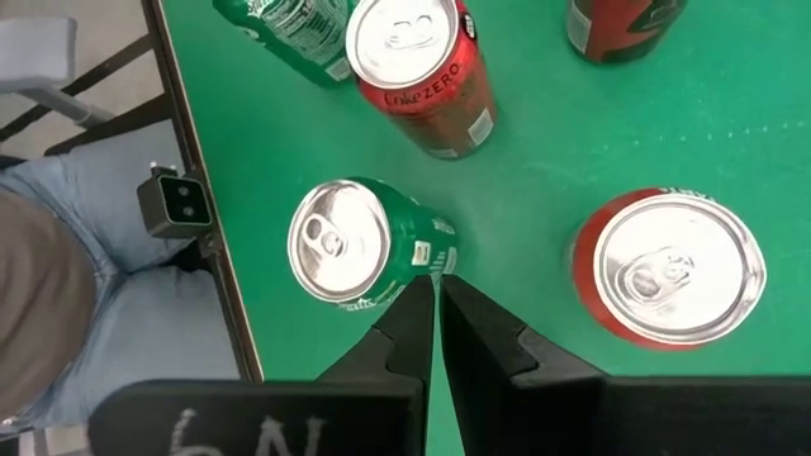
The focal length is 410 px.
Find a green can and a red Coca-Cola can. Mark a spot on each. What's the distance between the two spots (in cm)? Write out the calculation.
Green can: pixel (370, 240), depth ≈ 18.5 cm
Red Coca-Cola can: pixel (412, 46), depth ≈ 18.7 cm
Difference across the image ≈ 9.0 cm
Depth difference = 18.7 − 18.5 = 0.2 cm
Straight-line distance = √(difference across the image² + depth difference²) = √(9.0² + 0.2²) = 9.0 cm
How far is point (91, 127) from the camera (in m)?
0.78
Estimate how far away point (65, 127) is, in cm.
159.3
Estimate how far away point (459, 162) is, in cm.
30.1
